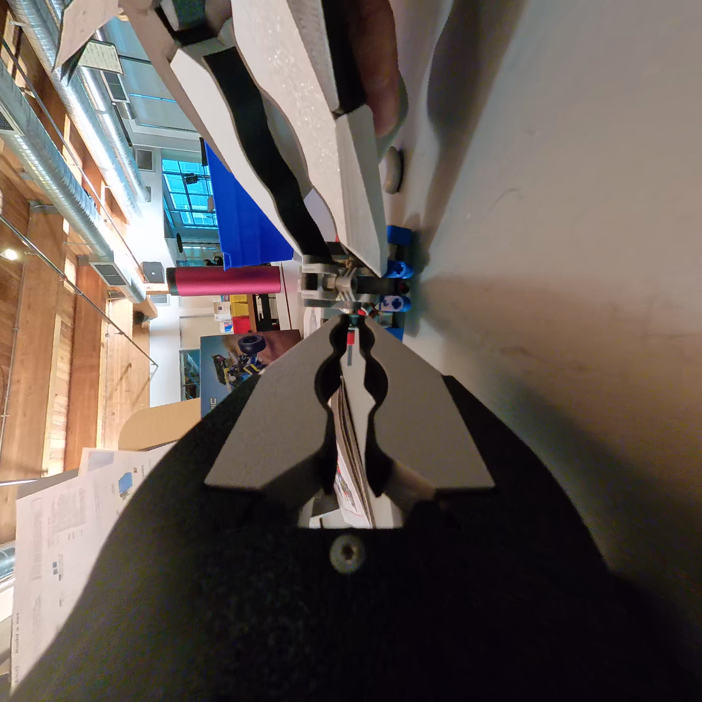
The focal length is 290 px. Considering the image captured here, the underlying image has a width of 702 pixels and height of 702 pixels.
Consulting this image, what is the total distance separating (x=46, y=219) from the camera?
413.3cm

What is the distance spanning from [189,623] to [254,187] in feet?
0.48

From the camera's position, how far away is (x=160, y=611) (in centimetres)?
4.3

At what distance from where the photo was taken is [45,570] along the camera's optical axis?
466 mm

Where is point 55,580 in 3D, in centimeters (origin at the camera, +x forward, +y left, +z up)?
(45.6, 45.8, -35.6)

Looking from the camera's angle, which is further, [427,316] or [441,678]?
[427,316]

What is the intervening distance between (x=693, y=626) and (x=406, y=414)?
2.85 inches

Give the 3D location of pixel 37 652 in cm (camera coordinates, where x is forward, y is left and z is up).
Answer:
(44.1, 46.9, -45.1)

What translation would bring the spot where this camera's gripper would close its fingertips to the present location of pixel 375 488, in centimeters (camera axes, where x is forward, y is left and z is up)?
(-7.5, -0.6, -5.1)

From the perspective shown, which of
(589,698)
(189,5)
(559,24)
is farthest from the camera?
(189,5)

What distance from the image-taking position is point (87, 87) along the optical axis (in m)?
4.85

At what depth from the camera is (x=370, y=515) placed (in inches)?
9.40

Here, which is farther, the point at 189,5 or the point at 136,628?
the point at 189,5

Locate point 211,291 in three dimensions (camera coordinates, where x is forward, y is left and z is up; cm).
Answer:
(61.1, 28.8, 12.2)

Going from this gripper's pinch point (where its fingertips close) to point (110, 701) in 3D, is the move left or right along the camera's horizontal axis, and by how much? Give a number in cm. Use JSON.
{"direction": "left", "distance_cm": 3.0}

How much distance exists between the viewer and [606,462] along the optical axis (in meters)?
0.07

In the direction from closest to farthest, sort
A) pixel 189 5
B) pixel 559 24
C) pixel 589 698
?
pixel 589 698 → pixel 559 24 → pixel 189 5

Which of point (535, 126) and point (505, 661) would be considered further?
point (535, 126)

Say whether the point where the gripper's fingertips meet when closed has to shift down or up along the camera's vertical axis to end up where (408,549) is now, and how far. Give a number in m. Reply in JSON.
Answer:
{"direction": "down", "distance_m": 0.048}

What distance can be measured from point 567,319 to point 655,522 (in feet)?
0.17

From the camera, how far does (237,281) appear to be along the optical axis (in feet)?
2.01

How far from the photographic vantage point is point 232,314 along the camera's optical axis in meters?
1.85

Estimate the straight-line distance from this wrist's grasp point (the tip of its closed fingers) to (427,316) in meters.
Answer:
0.04

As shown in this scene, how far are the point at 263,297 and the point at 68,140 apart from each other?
541.9 centimetres

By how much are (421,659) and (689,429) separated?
68mm

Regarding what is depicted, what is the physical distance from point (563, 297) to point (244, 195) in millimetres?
381

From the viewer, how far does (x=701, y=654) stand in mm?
61
